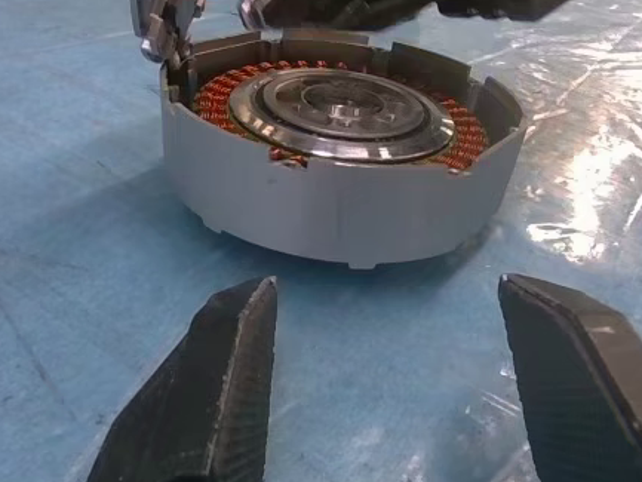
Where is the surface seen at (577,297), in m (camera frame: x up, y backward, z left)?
(-0.009, -0.088, -0.039)

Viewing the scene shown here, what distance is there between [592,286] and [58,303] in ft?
0.423

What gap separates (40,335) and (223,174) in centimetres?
4.9

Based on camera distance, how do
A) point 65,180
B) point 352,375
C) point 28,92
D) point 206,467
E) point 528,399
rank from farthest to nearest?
point 28,92
point 65,180
point 352,375
point 528,399
point 206,467

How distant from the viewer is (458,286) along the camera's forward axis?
0.143m

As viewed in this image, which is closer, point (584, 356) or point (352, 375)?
point (584, 356)

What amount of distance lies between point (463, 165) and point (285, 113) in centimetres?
4.5

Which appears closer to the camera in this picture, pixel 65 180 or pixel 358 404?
pixel 358 404

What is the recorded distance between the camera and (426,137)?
0.144 meters

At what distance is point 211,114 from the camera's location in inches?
5.63

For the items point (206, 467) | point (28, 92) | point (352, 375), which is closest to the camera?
point (206, 467)

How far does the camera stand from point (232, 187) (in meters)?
0.123

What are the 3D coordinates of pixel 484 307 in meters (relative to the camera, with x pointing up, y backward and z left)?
(-0.016, -0.138, -0.038)

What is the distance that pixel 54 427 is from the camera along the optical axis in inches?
3.95

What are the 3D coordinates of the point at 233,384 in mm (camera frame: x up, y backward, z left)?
(-18, -74, 11)

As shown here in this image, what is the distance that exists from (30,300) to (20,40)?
17.4 cm

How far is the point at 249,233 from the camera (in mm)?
127

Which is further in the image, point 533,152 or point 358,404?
point 533,152

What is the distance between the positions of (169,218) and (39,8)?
0.207 meters

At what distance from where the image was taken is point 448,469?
4.00 inches

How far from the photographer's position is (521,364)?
0.098 meters

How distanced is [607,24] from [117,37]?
32.1 centimetres

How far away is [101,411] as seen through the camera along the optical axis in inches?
4.09
